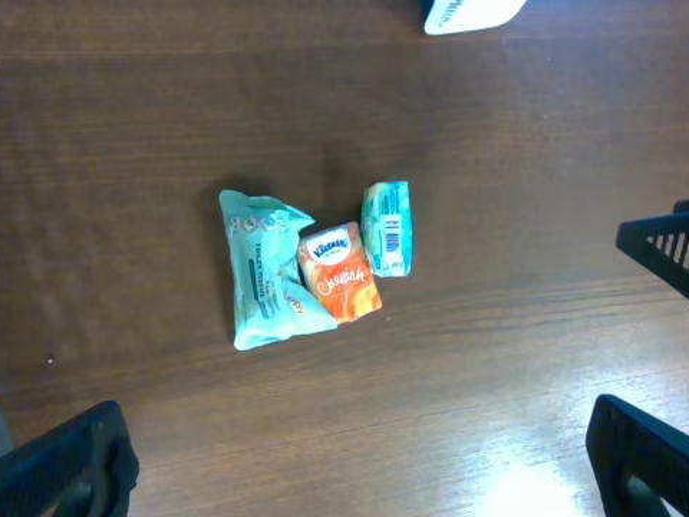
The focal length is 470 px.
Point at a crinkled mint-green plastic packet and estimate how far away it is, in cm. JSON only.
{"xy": [282, 313], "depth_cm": 35.6}
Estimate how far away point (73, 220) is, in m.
0.362
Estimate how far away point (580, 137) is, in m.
0.452
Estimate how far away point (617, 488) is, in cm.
8.5
